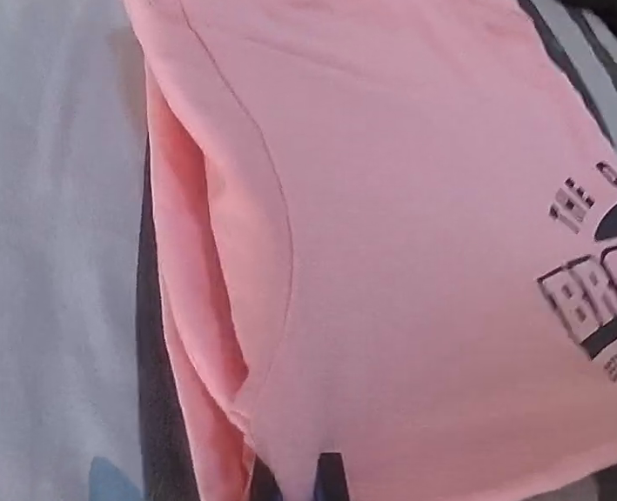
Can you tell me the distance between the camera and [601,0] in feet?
1.665

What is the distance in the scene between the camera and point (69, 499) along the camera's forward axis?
116 millimetres

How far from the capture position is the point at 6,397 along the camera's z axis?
124 mm

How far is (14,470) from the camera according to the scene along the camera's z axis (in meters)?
0.115
